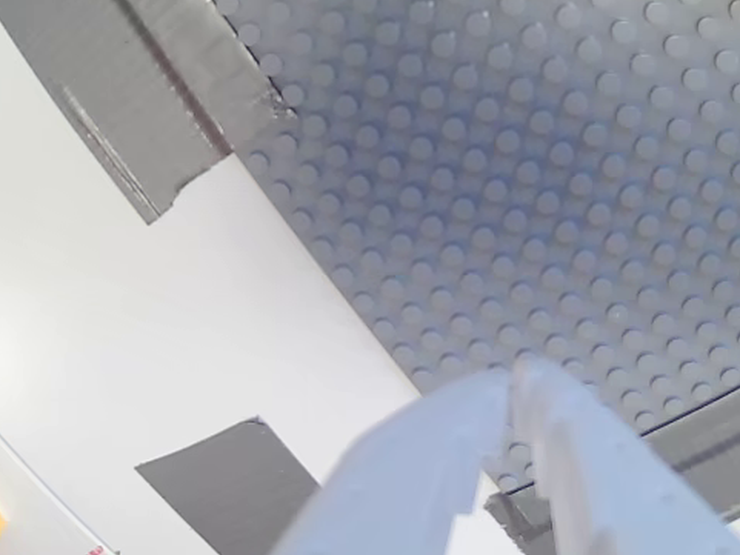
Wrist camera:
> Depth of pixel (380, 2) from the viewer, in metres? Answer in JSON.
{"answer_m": 0.158}
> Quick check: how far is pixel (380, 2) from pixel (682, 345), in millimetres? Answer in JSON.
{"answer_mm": 104}
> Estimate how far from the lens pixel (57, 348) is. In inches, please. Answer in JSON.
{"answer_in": 8.5}
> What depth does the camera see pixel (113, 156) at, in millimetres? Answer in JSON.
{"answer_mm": 186}
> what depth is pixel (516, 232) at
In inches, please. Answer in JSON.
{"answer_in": 7.0}
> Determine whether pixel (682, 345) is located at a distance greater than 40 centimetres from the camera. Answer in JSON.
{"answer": false}
